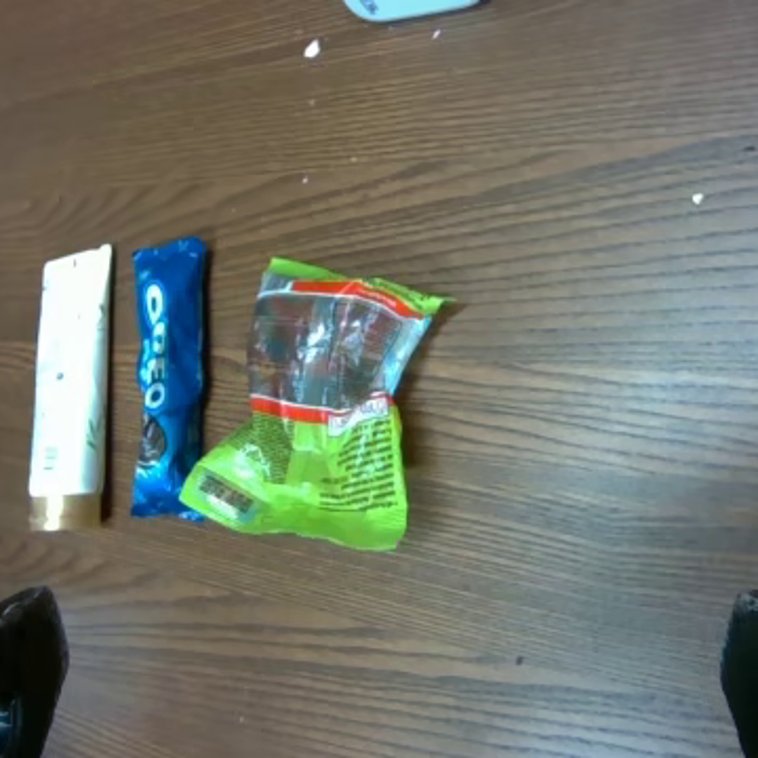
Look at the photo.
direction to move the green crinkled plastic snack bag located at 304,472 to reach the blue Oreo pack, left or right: left
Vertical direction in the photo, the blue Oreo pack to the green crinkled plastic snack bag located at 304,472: down.
